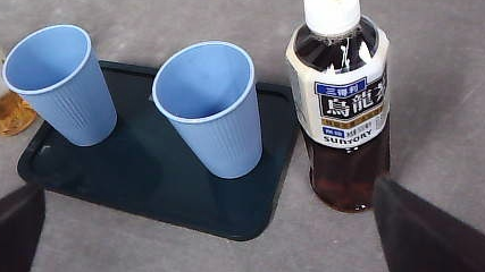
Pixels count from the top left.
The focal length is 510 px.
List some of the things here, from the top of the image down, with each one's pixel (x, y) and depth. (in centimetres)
- blue plastic cup: [56, 68]; 50.3 cm
- blue plastic cup: [206, 91]; 45.6 cm
- black tray: [143, 168]; 48.6 cm

